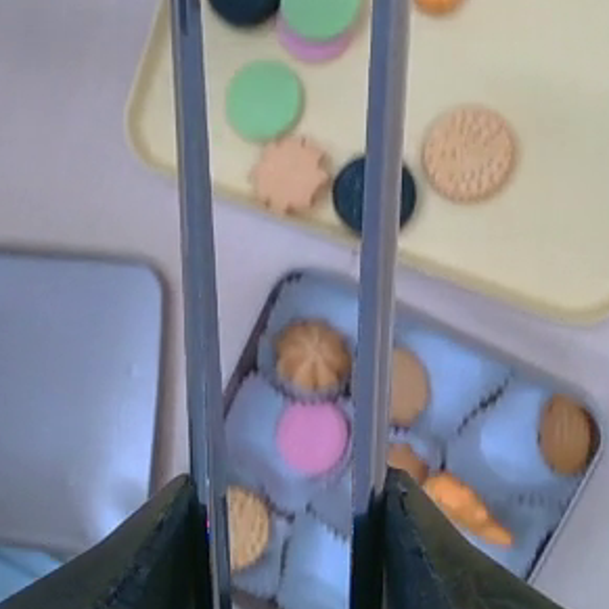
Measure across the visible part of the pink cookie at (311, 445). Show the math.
True size ≈ 4.0 cm
Endpoints: (311, 404), (311, 476)
Size in pixels = 476 - 404 = 72 px
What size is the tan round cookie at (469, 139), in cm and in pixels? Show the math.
True size ≈ 5.0 cm
Endpoints: (469, 105), (469, 201)
Size in pixels = 201 - 105 = 96 px
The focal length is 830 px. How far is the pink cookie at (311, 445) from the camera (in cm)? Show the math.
Depth = focal length · true size / size in pixels = 830 · 4.0 / 72 = 46.1 cm
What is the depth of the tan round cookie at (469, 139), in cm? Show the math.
Depth = focal length · true size / size in pixels = 830 · 5.0 / 96 = 43.2 cm
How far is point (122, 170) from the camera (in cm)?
49.8
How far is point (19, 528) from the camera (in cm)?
53.0
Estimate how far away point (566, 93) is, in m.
0.429
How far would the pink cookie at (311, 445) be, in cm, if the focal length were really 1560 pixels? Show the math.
Depth = focal length · true size / size in pixels = 1560 · 4.0 / 72 = 86.7 cm
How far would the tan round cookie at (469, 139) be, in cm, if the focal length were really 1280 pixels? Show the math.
Depth = focal length · true size / size in pixels = 1280 · 5.0 / 96 = 66.7 cm
